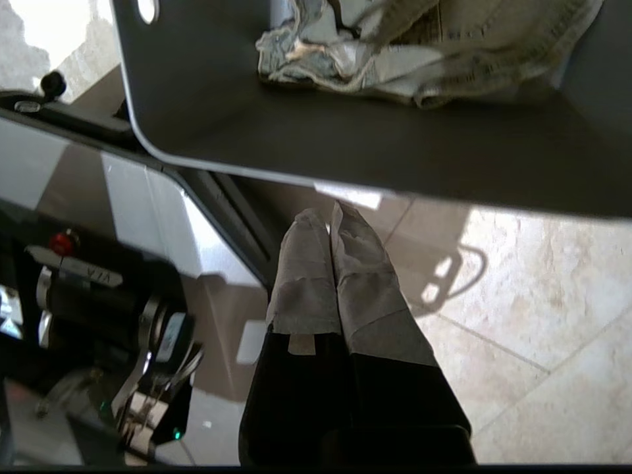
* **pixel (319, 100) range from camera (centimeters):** 47.9
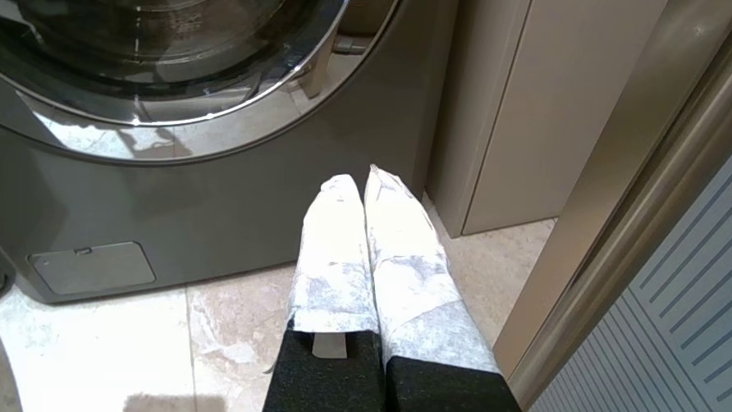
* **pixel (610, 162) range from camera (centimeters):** 36.4
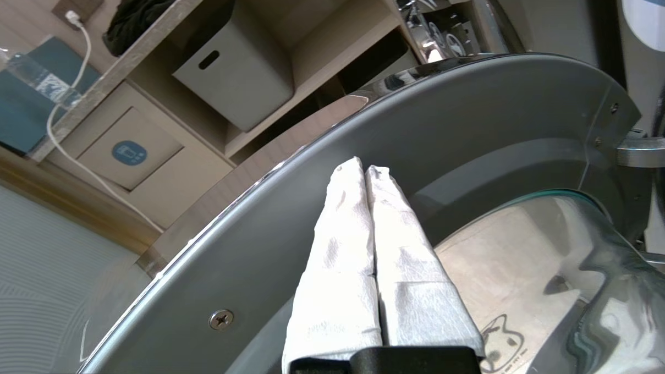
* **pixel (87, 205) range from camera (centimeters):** 121.5
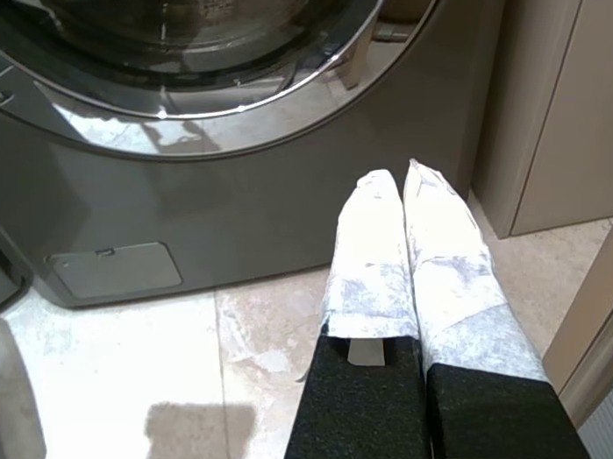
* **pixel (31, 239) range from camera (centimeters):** 76.6
